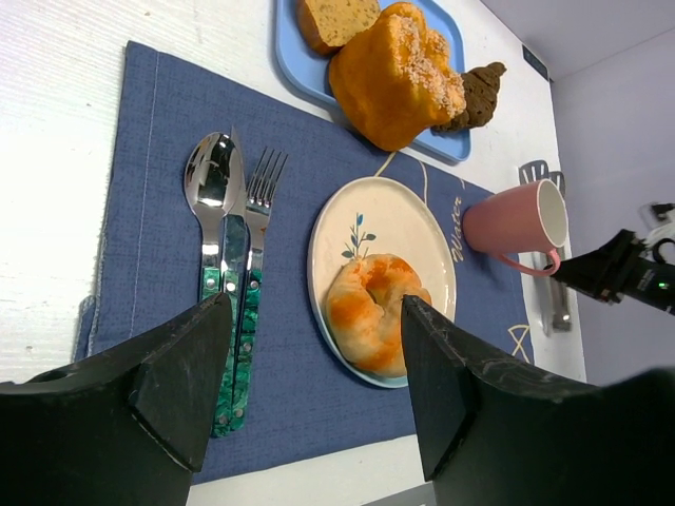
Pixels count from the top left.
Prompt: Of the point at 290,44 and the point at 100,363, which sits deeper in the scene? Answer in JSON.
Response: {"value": "point at 290,44"}

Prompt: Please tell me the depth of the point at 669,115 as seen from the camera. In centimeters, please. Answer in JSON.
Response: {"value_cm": 73.0}

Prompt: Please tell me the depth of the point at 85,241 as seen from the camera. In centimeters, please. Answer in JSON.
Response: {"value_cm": 25.3}

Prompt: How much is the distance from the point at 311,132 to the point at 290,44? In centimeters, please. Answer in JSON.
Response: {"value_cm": 8.6}

